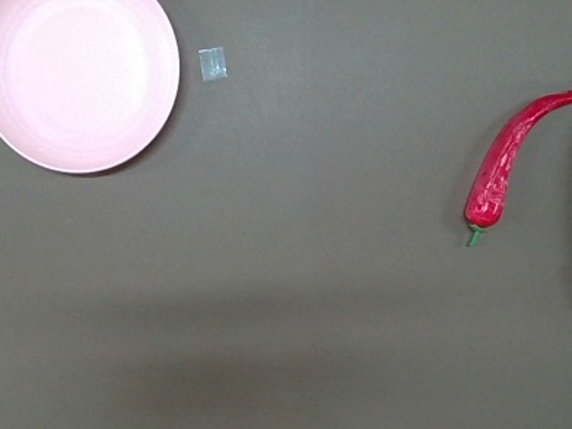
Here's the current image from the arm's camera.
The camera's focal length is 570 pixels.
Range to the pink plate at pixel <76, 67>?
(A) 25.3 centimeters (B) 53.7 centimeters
B
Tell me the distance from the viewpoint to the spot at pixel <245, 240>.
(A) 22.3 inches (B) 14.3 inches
A
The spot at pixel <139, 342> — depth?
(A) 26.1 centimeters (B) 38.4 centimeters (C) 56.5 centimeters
C
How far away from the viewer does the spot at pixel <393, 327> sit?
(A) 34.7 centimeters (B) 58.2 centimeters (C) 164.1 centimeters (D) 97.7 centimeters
B
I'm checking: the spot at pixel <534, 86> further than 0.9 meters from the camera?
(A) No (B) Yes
A
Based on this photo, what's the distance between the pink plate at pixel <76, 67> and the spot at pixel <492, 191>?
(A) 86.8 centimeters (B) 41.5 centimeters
B
